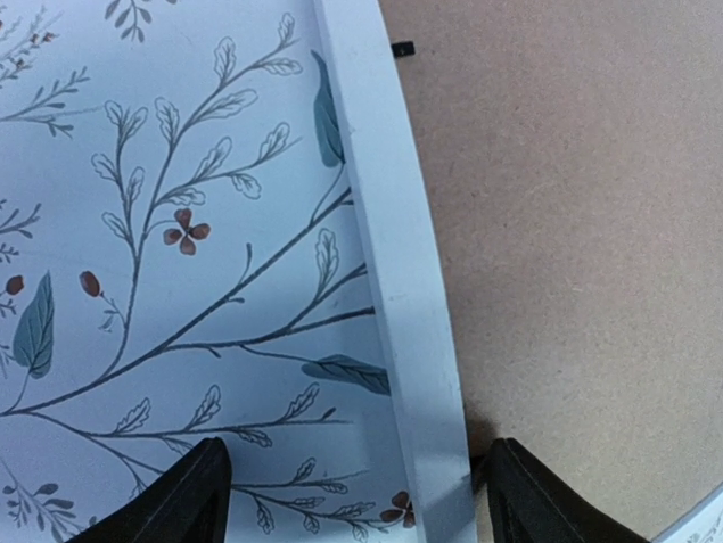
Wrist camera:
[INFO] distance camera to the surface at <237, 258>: 9.6 centimeters
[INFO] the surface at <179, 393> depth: 9.4 centimeters
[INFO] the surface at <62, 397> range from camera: 8.9 centimeters
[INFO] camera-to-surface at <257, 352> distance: 9.7 centimeters
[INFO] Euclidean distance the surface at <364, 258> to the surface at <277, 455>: 6.0 centimeters
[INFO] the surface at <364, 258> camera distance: 10.0 centimeters
